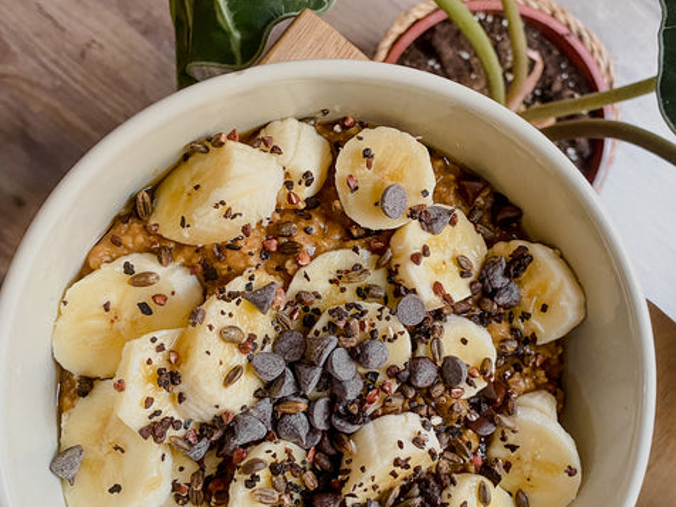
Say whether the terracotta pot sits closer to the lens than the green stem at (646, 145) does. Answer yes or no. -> no
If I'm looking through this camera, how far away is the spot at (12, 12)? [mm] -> 782 mm
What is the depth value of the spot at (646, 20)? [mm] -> 835 mm
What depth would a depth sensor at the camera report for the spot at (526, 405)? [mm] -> 605 mm
